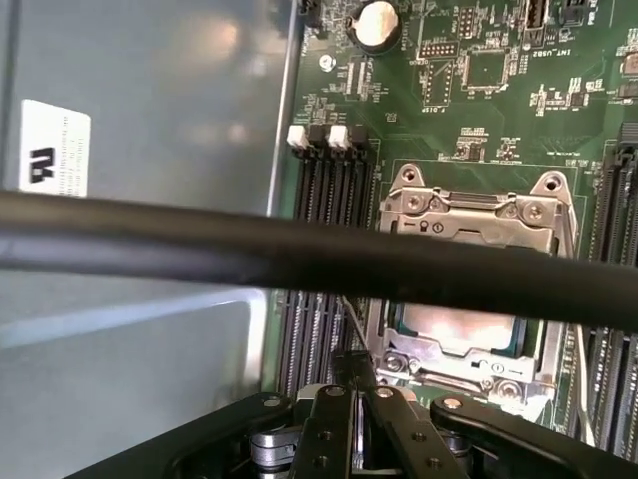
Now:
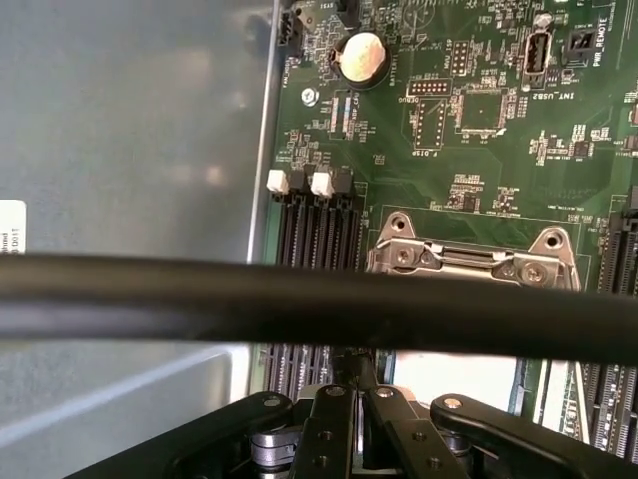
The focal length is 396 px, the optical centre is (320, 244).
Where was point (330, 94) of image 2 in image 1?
[346, 60]
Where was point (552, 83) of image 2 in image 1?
[550, 41]
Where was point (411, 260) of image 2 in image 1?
[421, 206]
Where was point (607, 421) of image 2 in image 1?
[602, 348]
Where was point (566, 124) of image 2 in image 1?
[563, 78]
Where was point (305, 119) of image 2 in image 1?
[322, 83]
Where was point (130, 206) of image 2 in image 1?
[170, 139]
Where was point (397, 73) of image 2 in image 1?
[408, 38]
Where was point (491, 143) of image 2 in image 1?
[495, 98]
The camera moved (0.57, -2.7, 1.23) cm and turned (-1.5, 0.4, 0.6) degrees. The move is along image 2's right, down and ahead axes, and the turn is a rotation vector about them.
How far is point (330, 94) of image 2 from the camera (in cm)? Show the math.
Same point in image 1: (346, 60)
Lens distortion: small
With the camera's turn undone = (346, 60) rotated by (1.5, -0.4, -0.6) degrees = (342, 47)
Shift in y = 47 - 94 = -47 px
Pixels from centre = 47 - 244 = -197 px
Depth = (focal length × move down - pixels from centre × move ahead) / shift = (396 × (-2.7) - (-197) × 1.23) / (-47) = (-1069.2 - (-242.31)) / (-47) = -826.89 / (-47) = 17.6 cm
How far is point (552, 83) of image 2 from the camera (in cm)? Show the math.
Same point in image 1: (550, 41)
Lens distortion: small
With the camera's turn undone = (550, 41) rotated by (1.5, -0.4, -0.6) degrees = (547, 26)
Shift in y = 26 - 83 = -57 px
Pixels from centre = 26 - 244 = -218 px
Depth = (focal length × move down - pixels from centre × move ahead) / shift = (396 × (-2.7) - (-218) × 1.23) / (-57) = (-1069.2 - (-268.14)) / (-57) = -801.06 / (-57) = 14.1 cm
